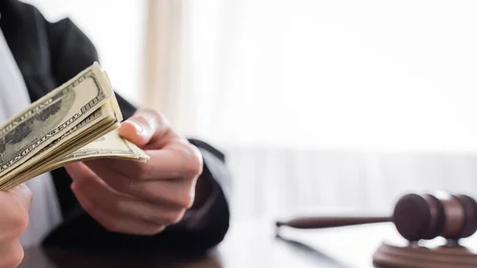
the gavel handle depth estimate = 33.0 inches.
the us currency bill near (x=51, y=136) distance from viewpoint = 21.6 inches.
